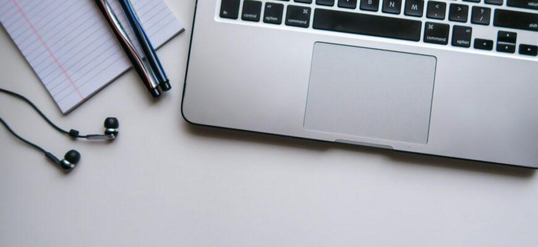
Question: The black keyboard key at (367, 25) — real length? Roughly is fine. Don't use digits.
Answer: Nine centimetres

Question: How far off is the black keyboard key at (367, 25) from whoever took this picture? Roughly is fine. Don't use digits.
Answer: Forty-nine centimetres

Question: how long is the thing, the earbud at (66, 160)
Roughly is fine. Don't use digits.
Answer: Three centimetres

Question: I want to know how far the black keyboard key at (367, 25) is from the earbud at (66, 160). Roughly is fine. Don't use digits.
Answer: Twenty-eight centimetres

